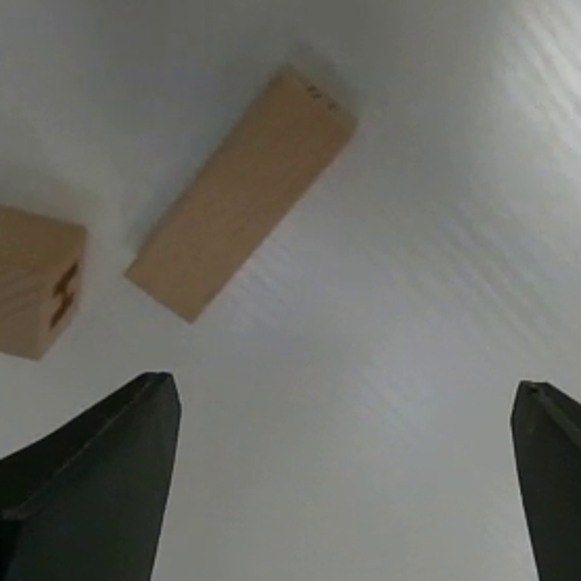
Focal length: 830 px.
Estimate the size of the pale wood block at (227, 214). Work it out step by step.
Physical size ≈ 7.5 cm
Edges: (159, 300), (323, 94)
Apparent size = √((323 − 159)² + (300 − 94)²) = 263 px
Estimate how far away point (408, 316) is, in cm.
24.7
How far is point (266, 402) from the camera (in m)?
0.264
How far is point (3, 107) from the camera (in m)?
0.225
